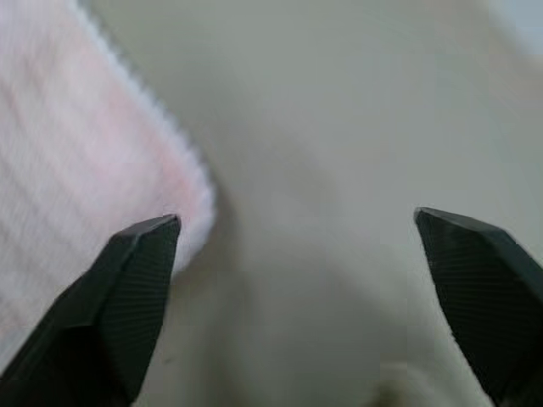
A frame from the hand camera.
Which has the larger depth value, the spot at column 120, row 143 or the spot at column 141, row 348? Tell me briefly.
That's the spot at column 120, row 143.

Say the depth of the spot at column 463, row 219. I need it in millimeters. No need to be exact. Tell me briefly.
About 85 mm.

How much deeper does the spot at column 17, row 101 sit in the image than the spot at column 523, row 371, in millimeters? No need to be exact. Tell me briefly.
Something like 77 mm.

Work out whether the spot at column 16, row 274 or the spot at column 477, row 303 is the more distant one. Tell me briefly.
The spot at column 16, row 274 is farther.

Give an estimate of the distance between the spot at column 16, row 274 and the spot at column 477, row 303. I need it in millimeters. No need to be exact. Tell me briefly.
About 133 mm, straight-line.

